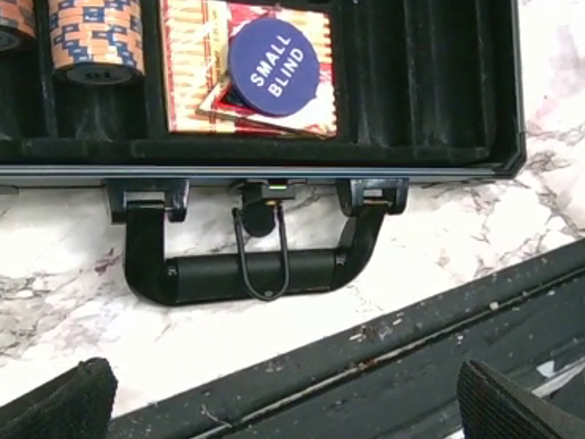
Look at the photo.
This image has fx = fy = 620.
the blue round token near x=273, y=64 separation from fingertips: 20.1 centimetres
the black carry handle near x=238, y=276 forward separation from the gripper tips along the approach axis: 13.0 centimetres
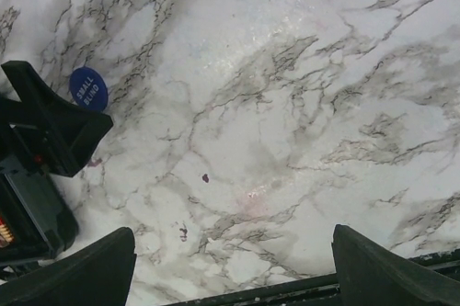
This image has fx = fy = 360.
the blue round token near x=88, y=89 separation from fingertips: 29.8 centimetres
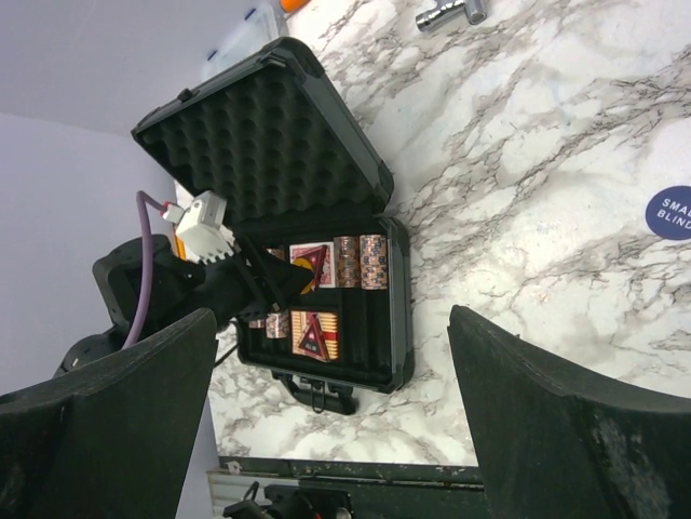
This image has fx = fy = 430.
the blue round token near x=667, y=213 separation from fingertips: 37.3 centimetres
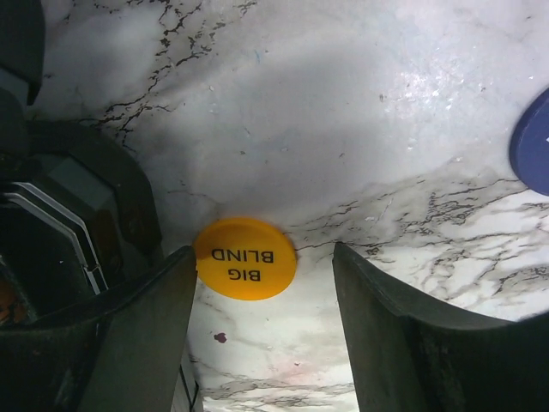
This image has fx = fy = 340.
the blue round token near x=528, y=150 separation from fingertips: 10.6 centimetres
